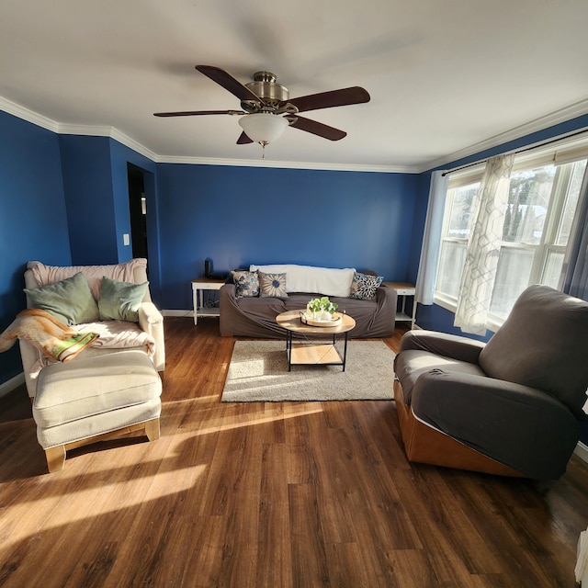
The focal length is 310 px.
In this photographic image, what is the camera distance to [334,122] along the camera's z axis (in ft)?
8.54

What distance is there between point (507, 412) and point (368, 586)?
3.45ft

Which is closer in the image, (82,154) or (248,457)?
(248,457)

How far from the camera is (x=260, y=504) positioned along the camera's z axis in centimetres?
157

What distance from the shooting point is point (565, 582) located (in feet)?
4.14

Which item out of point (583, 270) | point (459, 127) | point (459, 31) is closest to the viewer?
point (459, 31)

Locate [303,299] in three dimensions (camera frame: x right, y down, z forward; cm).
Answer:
(12, 8, 397)

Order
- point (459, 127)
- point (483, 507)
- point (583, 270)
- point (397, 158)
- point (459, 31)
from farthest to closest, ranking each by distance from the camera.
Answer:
point (397, 158) → point (459, 127) → point (583, 270) → point (483, 507) → point (459, 31)

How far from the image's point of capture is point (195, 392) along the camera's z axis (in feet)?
8.53

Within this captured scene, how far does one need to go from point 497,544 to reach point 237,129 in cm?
334

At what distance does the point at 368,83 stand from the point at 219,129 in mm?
1526

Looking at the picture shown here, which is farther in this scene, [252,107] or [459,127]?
[459,127]

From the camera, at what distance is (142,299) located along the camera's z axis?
294 cm

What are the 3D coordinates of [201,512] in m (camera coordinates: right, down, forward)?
(-0.45, 1.07, 1.52)

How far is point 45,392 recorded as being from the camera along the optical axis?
169 cm

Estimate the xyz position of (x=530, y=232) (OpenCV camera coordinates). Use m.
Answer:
(2.04, -0.53, 2.67)

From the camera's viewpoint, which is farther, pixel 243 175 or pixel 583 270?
pixel 243 175

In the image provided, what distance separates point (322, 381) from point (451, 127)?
8.20 feet

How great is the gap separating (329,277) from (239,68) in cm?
295

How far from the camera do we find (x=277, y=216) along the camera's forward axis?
4504 millimetres

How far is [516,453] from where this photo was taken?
1631 millimetres

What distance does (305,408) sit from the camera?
7.95ft

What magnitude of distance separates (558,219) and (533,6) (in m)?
1.75
